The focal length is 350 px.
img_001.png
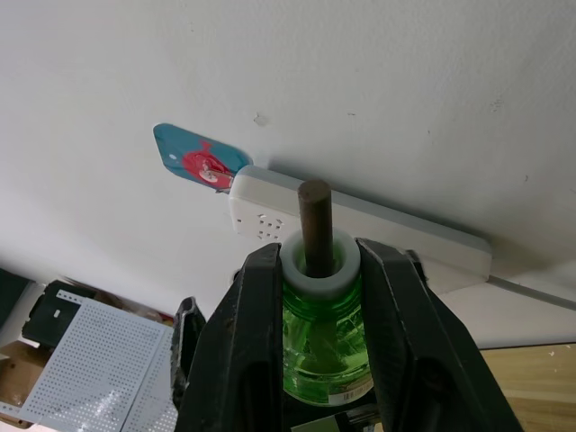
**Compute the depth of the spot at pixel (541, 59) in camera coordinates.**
That's 0.127 m.

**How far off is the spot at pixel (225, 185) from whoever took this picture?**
Roughly 0.276 m from the viewpoint.

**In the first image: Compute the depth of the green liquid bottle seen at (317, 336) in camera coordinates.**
That's 0.093 m.

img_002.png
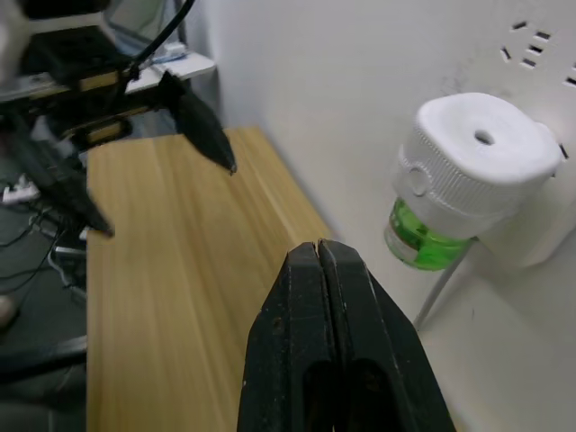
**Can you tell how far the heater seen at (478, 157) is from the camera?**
Somewhere near 0.144 m.

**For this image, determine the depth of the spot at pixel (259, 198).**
I'd estimate 0.508 m.

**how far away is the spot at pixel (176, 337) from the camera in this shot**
That's 0.337 m.

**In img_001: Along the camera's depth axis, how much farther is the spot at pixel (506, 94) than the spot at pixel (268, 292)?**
My estimate is 0.070 m.

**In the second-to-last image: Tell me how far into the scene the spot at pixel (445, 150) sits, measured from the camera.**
0.183 m from the camera.

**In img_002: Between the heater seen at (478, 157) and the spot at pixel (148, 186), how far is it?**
Roughly 0.456 m in a straight line.

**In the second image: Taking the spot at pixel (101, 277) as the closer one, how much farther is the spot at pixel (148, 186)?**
Roughly 0.125 m farther from the camera.

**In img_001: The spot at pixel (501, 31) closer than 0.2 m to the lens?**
Yep.

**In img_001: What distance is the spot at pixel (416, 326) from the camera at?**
About 0.064 m from the camera.

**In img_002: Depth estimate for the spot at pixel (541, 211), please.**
Roughly 0.167 m.

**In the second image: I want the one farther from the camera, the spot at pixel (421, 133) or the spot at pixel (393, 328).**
The spot at pixel (421, 133) is further away.

